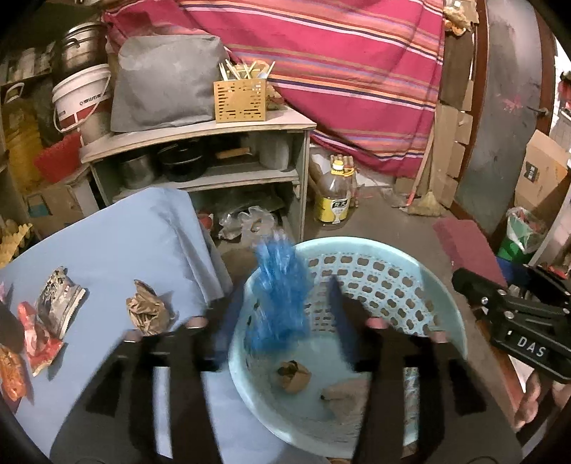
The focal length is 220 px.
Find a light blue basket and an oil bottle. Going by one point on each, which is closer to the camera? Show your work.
Light blue basket: pixel (393, 286), depth ≈ 27.1 cm
Oil bottle: pixel (334, 192), depth ≈ 97.1 cm
Depths: 27.1 < 97.1
Answer: light blue basket
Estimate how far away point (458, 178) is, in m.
1.133
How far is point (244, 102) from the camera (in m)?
0.547
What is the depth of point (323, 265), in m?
0.283
